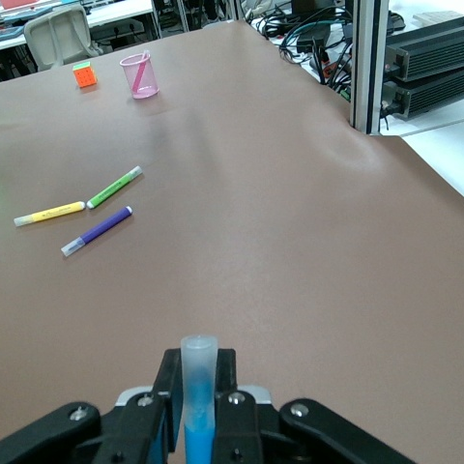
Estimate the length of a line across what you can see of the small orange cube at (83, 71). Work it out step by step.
True size ≈ 9.0 cm
Opposite edges: (80, 62), (88, 86)
Size in the image = √((88 - 80)² + (86 - 62)²) = 25 px
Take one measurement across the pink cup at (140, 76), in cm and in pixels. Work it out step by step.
True size ≈ 7.8 cm
Opposite edges: (127, 81), (152, 72)
Size in the image = √((152 - 127)² + (81 - 72)²) = 27 px
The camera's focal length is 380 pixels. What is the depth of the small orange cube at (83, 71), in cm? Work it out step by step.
Depth = focal length · true size / size in the image = 380 · 9.0 / 25 = 136.8 cm
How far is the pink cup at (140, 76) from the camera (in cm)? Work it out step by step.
Depth = focal length · true size / size in the image = 380 · 7.8 / 27 = 109.8 cm
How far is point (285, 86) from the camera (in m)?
0.970
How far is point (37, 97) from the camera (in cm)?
131.1
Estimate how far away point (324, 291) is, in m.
0.454
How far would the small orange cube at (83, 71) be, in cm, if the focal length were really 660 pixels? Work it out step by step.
Depth = focal length · true size / size in the image = 660 · 9.0 / 25 = 237.6 cm
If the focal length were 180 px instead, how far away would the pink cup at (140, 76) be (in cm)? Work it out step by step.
Depth = focal length · true size / size in the image = 180 · 7.8 / 27 = 52.0 cm
